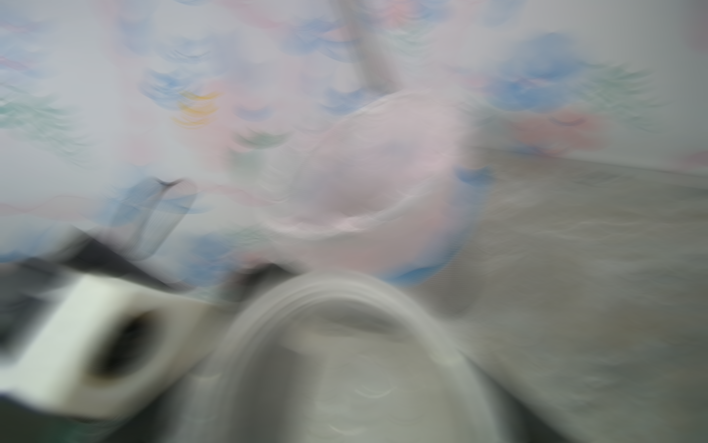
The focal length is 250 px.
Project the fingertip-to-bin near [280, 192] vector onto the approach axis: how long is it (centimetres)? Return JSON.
{"result_cm": 28.5}
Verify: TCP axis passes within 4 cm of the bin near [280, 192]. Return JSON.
{"result": false}
